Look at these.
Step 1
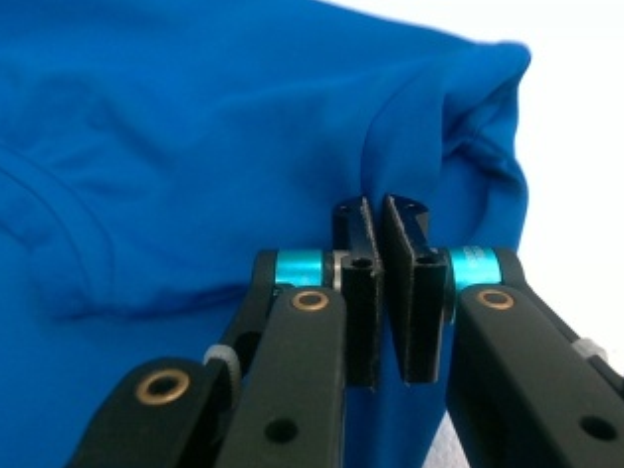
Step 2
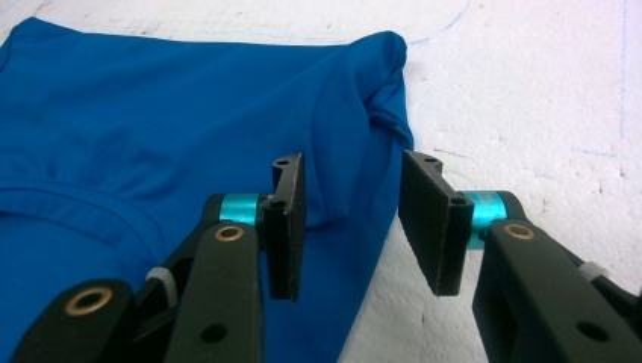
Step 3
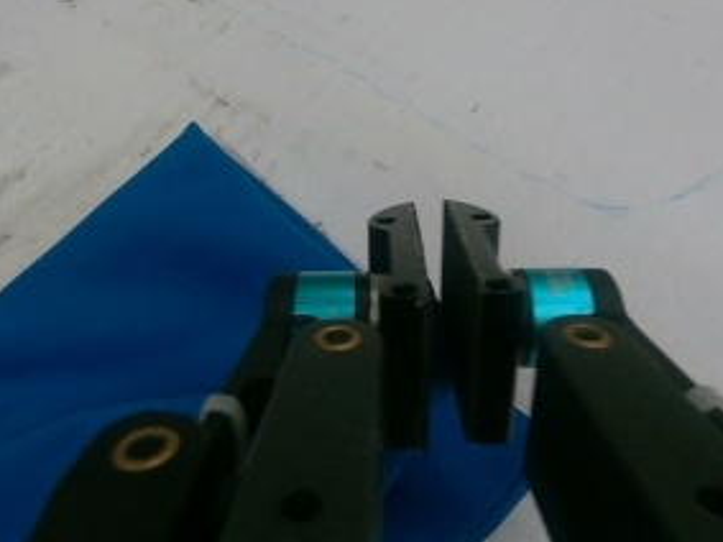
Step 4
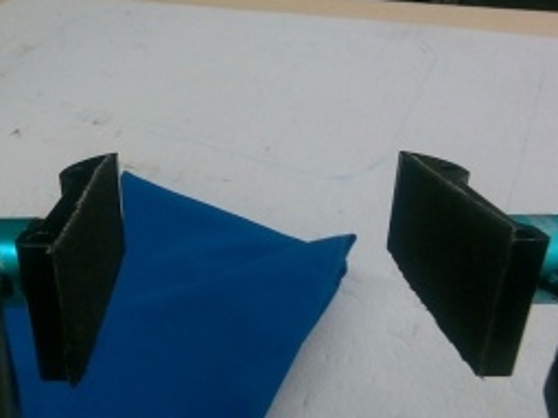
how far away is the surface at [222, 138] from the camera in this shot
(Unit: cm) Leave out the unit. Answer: 34.3
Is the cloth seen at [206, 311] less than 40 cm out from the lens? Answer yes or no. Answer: yes
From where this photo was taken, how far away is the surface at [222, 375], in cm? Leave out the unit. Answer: 21.8
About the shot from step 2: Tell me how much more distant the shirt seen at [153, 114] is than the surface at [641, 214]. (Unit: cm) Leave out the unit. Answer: 8.7
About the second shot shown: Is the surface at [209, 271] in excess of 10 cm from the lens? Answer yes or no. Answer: no
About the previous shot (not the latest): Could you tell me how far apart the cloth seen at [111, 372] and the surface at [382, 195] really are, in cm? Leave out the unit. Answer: 10.2
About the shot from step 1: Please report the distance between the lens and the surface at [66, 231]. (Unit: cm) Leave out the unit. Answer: 14.8
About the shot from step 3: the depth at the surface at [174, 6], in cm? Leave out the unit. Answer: 25.9
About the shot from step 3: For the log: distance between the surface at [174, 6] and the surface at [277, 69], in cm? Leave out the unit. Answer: 7.8
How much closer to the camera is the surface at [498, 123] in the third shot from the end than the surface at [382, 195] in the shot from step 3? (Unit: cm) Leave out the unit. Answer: 4.3
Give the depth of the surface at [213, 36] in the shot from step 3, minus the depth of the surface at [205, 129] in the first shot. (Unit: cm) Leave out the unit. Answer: 8.1
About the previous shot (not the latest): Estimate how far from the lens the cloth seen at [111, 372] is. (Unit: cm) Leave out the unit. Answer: 17.5
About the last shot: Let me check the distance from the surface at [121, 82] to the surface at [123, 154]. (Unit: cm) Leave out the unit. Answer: 11.0
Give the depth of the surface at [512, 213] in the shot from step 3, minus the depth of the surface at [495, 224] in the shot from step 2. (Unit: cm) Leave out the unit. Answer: 9.8
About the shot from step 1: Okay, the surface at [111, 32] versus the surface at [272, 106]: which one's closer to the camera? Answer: surface at [272, 106]
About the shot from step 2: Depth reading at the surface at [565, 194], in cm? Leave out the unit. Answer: 12.0
